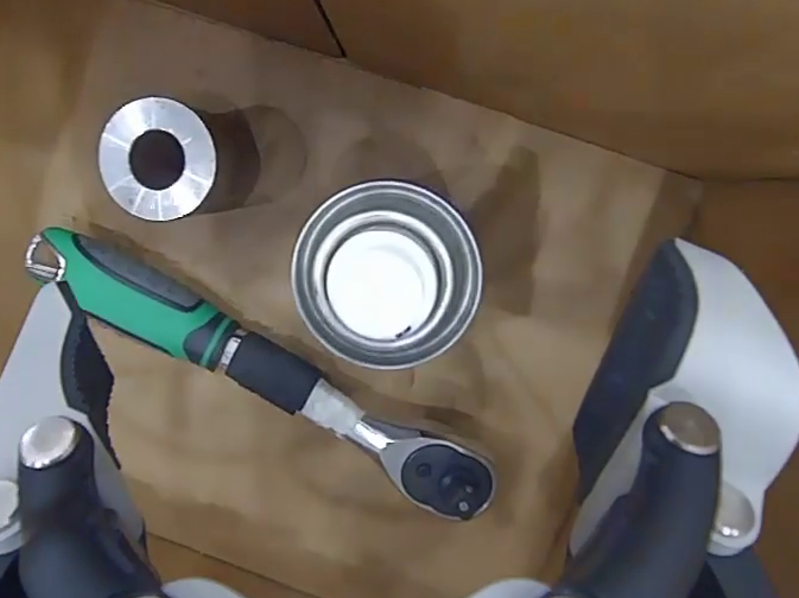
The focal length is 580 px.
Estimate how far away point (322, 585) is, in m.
0.25
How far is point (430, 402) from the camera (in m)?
0.24
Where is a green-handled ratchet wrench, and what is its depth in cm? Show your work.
Position in the image: (112, 282)
Endpoints: (32, 238), (489, 501)
Apparent size = √((489 − 32)² + (501 − 238)²) = 527 px
Real size ≈ 20.3 cm
Depth = focal length × real size ÷ apparent size = 580 × 20.3 ÷ 527 = 22.3 cm
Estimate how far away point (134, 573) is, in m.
0.07
